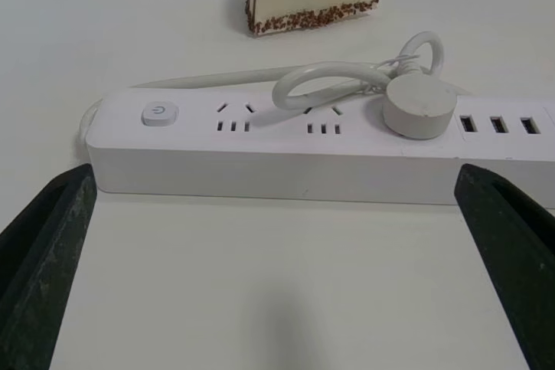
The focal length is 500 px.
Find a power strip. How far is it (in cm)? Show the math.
Location: (223, 145)
Edge pixels: (344, 200), (347, 98)
Size in the image = sqrt((347 - 344)^2 + (200 - 98)^2) = 102 px
True size: about 5.0 cm
Distance = focal length * true size / size in the image = 500 * 5.0 / 102 = 24.5 cm
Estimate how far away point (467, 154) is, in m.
0.215
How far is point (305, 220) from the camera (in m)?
0.232
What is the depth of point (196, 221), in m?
0.234
